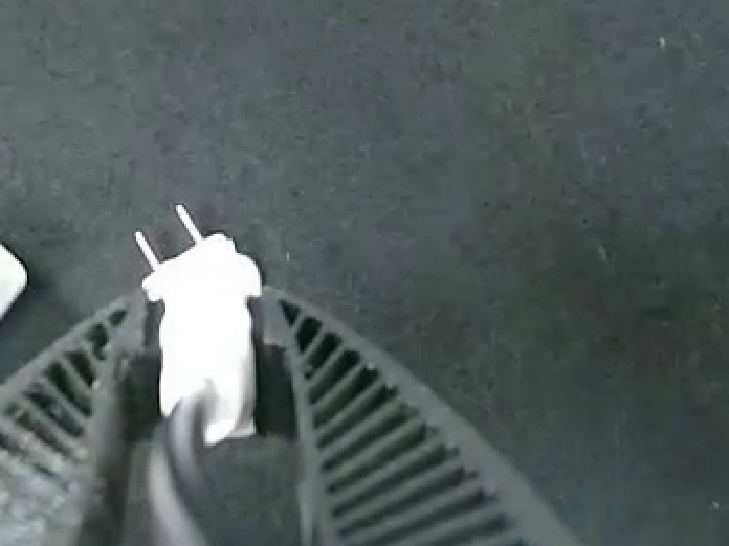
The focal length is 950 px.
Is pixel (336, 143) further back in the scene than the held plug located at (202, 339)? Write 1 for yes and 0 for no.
1

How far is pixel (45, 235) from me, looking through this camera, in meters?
The camera is 0.249 m from pixel (45, 235).

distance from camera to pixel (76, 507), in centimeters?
I'd estimate 9.1 cm.

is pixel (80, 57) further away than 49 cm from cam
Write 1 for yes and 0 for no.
0

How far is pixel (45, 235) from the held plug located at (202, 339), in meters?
Around 0.143 m, point to point.

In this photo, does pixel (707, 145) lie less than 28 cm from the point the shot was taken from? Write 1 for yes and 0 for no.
1

